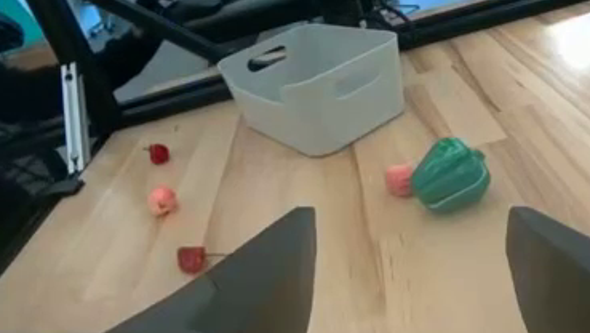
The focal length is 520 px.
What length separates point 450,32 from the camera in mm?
701

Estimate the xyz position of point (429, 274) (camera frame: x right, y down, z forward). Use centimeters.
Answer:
(8.7, 6.9, 32.8)

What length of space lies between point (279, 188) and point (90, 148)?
1.179 ft

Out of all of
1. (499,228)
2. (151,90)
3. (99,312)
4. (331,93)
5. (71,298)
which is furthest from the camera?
(151,90)

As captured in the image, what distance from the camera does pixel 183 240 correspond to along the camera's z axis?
1.508 feet

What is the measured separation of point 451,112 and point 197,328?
48.1cm

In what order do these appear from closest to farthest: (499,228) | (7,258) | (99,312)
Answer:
(499,228) → (99,312) → (7,258)

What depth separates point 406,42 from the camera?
2.331 ft

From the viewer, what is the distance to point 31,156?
783 millimetres

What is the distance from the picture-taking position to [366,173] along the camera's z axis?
1.498ft

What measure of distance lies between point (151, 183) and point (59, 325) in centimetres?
19.9

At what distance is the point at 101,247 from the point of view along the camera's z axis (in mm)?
496

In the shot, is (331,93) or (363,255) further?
(331,93)

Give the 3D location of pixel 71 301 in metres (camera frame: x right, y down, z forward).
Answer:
(-0.169, 0.103, 0.435)

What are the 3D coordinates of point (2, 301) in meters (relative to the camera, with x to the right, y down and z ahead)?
(-0.236, 0.109, 0.470)

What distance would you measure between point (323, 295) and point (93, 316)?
0.18m

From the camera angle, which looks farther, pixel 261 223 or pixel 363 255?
pixel 261 223

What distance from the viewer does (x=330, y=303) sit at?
33.6 cm

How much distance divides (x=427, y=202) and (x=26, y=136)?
634 mm

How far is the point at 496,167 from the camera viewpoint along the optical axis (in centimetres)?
40.2

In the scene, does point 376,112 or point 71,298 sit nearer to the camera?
point 71,298

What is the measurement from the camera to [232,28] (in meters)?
1.02

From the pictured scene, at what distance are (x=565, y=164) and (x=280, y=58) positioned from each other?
0.38m
